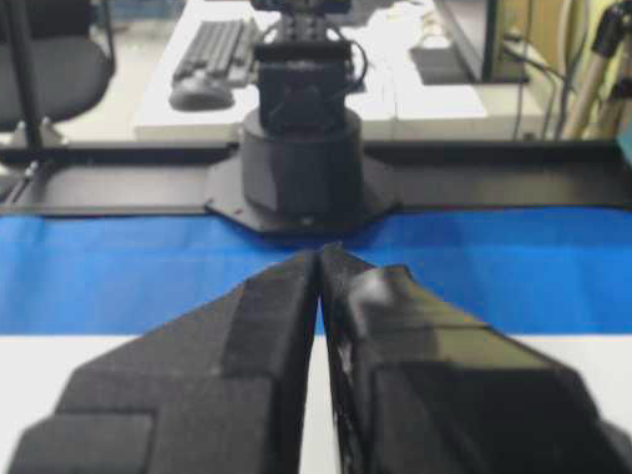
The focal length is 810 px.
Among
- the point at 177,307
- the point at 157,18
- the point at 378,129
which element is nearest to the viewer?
the point at 177,307

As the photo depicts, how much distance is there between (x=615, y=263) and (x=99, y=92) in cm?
144.3

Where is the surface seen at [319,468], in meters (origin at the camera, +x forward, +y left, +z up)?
(0.415, -0.002, -0.119)

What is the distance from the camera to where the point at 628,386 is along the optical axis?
48.1cm

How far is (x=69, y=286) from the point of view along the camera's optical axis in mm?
702

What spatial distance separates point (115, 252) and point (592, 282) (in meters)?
0.430

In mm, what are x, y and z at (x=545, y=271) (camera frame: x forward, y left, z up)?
(724, -204, -31)

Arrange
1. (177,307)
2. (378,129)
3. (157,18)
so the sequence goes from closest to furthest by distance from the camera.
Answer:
(177,307) → (378,129) → (157,18)

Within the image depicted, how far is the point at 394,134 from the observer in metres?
1.324

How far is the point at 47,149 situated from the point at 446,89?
75.7cm

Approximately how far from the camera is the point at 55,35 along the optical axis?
2.095m

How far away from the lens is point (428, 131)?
1.328 meters

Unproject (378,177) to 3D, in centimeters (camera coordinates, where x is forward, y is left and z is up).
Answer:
(85.6, -6.5, 6.2)

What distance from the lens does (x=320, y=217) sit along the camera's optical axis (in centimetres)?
77.5

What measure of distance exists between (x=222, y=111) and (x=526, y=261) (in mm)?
753

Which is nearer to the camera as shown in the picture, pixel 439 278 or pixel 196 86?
pixel 439 278

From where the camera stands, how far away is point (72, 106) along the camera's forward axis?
1.800m

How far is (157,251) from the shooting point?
0.757 metres

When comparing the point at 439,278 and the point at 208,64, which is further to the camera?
the point at 208,64

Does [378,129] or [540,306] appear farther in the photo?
[378,129]

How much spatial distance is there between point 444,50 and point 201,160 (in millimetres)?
821

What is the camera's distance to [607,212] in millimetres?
825

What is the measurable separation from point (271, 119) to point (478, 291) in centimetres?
23.6
